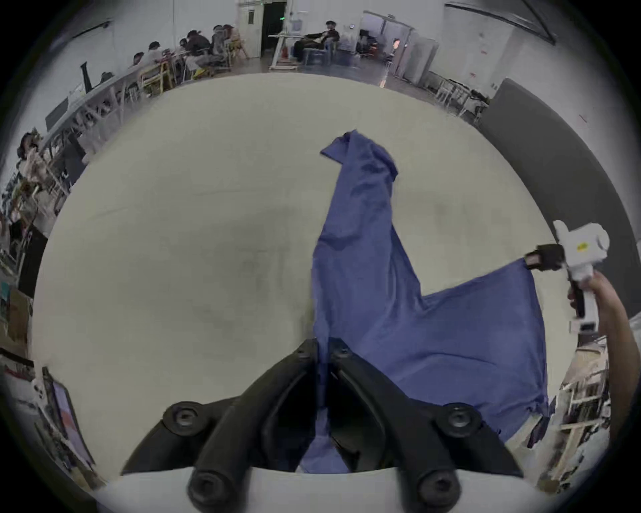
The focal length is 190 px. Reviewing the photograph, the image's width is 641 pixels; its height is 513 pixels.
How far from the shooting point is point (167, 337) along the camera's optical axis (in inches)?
6.11

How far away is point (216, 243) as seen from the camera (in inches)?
8.36

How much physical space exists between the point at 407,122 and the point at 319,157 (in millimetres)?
429

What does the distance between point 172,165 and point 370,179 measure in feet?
1.209

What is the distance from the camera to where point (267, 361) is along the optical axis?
0.548 feet

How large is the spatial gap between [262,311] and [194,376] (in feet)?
0.354

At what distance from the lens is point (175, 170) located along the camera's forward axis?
0.849ft

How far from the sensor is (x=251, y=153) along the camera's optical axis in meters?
0.293

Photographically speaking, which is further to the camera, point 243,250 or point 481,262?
point 481,262

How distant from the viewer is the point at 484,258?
271mm

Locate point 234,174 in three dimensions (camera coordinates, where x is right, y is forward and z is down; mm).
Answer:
(-138, 266, -133)

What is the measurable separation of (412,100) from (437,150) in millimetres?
607

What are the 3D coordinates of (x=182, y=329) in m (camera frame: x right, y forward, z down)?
(-0.153, 0.164, 0.080)

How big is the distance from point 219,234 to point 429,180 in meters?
0.398

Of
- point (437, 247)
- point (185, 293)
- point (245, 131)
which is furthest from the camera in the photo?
point (245, 131)

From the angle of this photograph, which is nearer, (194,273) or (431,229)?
(194,273)

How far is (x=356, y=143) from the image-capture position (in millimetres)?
295

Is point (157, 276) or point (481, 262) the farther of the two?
point (481, 262)

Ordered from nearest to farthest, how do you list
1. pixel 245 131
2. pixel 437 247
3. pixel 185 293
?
1. pixel 185 293
2. pixel 437 247
3. pixel 245 131

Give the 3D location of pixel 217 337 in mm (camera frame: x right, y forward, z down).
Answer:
(-108, 168, 84)

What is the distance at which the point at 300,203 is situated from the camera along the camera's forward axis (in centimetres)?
25.3

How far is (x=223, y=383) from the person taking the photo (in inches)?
5.87

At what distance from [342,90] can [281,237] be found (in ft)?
2.338
